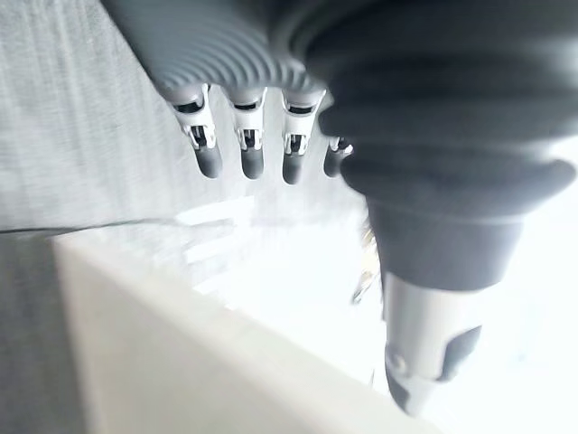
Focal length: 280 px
Query: Estimate the distance that separates point (x=278, y=265) and point (x=291, y=114). Answer in inches. Answer in a sentence.
Result: Between point (x=278, y=265) and point (x=291, y=114), the distance is 39 inches.
Query: Which is the more faraway one, point (x=181, y=265) or point (x=281, y=266)? Answer in a sentence.
Result: Ranking point (x=181, y=265) and point (x=281, y=266) by depth, the farther comes out as point (x=281, y=266).
Query: Which is farther from the spot the photo was taken from, point (x=278, y=265) or point (x=291, y=114)? Answer in a sentence.
Result: Depth comparison of point (x=278, y=265) and point (x=291, y=114): the farther is point (x=278, y=265).
Query: Estimate the camera's range to point (x=44, y=314). Answer in inches. Answer in a sentence.
Result: Relative to the camera, point (x=44, y=314) sits at a depth of 22 inches.
